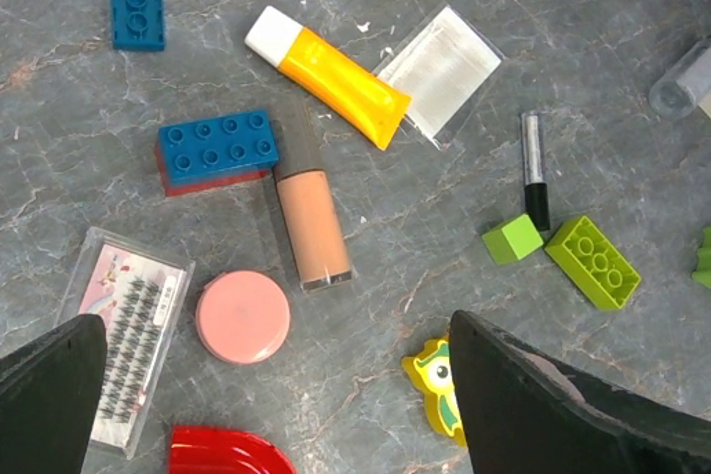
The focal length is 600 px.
Q1. If the green cube near (514, 239) and the pink disc near (241, 310) traded places in a tray, with the pink disc near (241, 310) moving to where the green cube near (514, 239) is, which way in the image would the pink disc near (241, 310) move, left or right?
A1. Right

Q2. A tray lid slides in from the camera's right side. Which is hidden first: the pink disc near (241, 310) or the green cube near (514, 239)?
A2. The green cube

